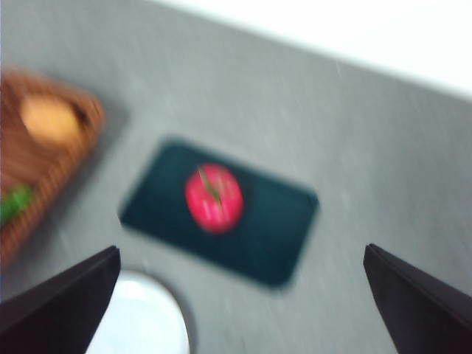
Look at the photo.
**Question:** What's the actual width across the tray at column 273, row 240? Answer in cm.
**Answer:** 15.3 centimetres.

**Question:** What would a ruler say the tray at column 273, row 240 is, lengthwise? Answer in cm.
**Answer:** 25.9 centimetres.

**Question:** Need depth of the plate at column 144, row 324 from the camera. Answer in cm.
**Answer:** 43.1 centimetres.

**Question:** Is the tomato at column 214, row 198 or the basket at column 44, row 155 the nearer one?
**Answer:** The tomato.

